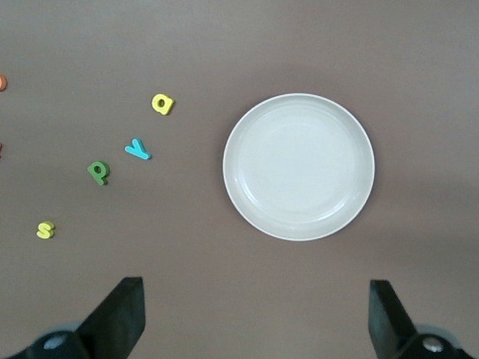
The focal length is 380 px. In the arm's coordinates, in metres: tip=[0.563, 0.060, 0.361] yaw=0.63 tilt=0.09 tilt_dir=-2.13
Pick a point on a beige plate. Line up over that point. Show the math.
Beige plate: at (299, 166)
Spot straight below the gripper: (296, 153)
Gap right in the picture ≈ 0.004 m
Gap up in the picture ≈ -0.018 m
Picture right, in the arm's axes = (cos(yaw), sin(yaw)) = (cos(0.63), sin(0.63)) = (0.808, 0.589)
Picture up, in the arm's axes = (-sin(yaw), cos(yaw)) = (-0.589, 0.808)
Move = gap right * picture right + gap up * picture up = 0.004 * (0.808, 0.589) + (-0.018) * (-0.589, 0.808) = (0.014, -0.012) m
Target = tip + move = (0.563, 0.060) + (0.014, -0.012) = (0.577, 0.048) m
Distance to move = sqrt(0.014^2 + (-0.012)^2) = 0.018 m
Lined up already (within 0.02 m)? 0.018 < 0.02, so yes
